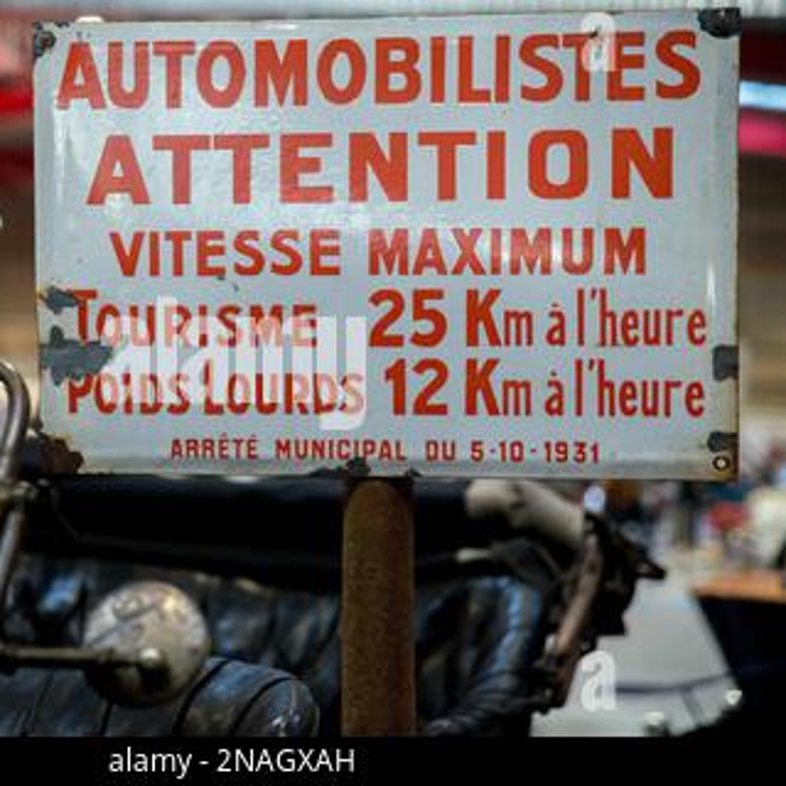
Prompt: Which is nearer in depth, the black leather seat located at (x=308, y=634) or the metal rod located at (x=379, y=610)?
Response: the metal rod

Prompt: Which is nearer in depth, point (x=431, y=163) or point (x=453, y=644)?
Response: point (x=431, y=163)

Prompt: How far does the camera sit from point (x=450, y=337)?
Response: 210 centimetres

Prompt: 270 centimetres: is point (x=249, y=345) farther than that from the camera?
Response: nope

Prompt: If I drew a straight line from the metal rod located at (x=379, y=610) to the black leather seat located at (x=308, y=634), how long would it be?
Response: 129 centimetres

